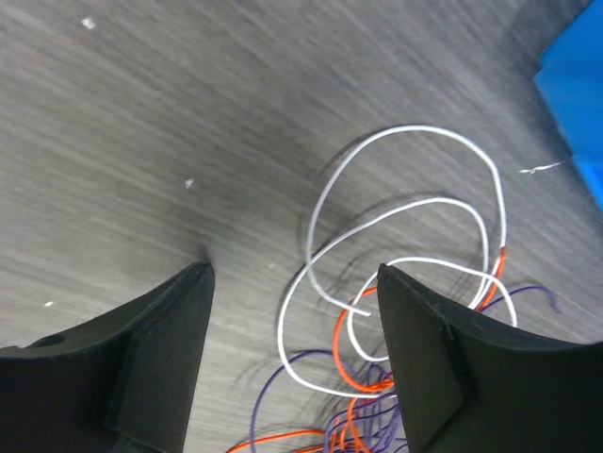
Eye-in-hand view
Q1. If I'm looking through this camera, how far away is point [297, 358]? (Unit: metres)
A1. 0.186 metres

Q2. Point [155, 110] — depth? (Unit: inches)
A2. 4.7 inches

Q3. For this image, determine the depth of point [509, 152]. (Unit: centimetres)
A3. 16.5 centimetres

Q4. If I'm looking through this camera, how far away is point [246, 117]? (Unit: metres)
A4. 0.129 metres

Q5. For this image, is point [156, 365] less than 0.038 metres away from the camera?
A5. No

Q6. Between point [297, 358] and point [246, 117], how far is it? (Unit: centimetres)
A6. 11.9 centimetres

